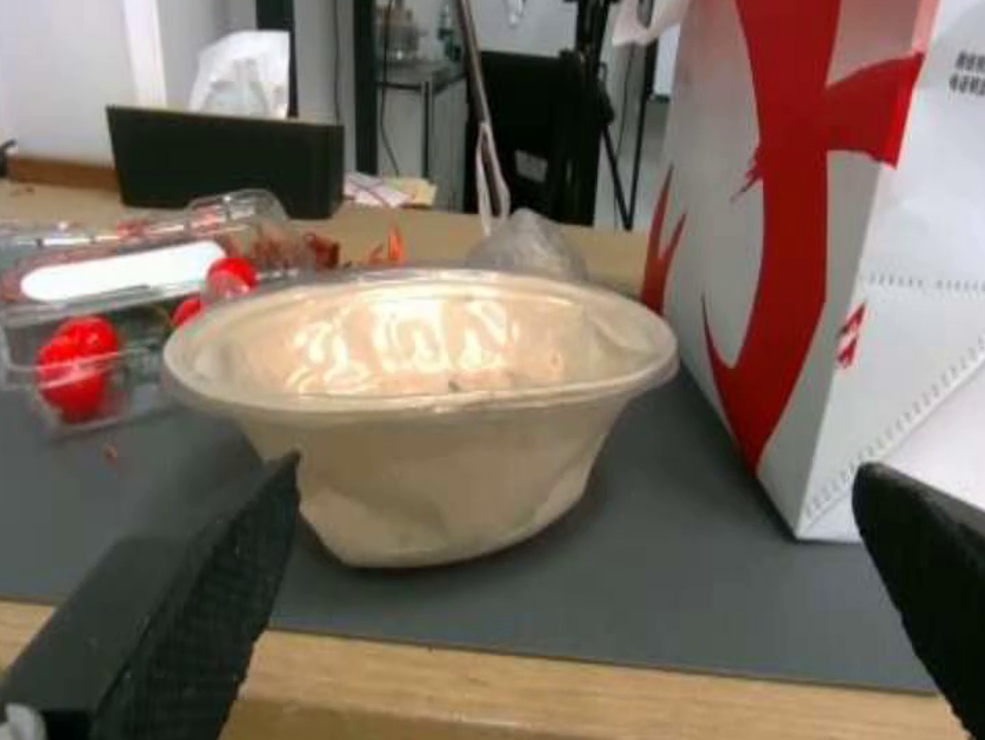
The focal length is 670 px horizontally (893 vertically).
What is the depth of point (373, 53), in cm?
136.9
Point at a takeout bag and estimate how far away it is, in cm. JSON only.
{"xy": [912, 240], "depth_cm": 27.5}
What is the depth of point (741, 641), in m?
0.266
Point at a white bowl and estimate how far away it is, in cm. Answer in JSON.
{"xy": [447, 402], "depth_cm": 22.5}
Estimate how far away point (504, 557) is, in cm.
29.8
